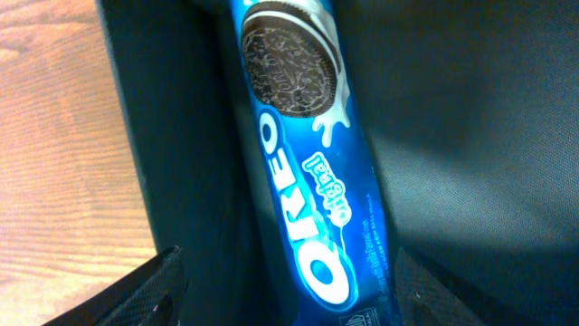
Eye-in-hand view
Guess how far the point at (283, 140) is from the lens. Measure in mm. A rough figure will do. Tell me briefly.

119 mm from the camera.

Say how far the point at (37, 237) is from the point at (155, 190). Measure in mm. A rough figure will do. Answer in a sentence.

They're about 221 mm apart.

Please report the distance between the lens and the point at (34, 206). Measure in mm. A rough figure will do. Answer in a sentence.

I'd say 242 mm.

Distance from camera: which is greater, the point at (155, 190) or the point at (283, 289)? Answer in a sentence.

That would be the point at (283, 289).

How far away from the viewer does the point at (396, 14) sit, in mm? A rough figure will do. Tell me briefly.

Roughly 138 mm from the viewpoint.

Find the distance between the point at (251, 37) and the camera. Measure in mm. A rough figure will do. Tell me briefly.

Approximately 116 mm.

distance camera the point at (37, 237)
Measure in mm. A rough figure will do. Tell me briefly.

Maybe 247 mm.

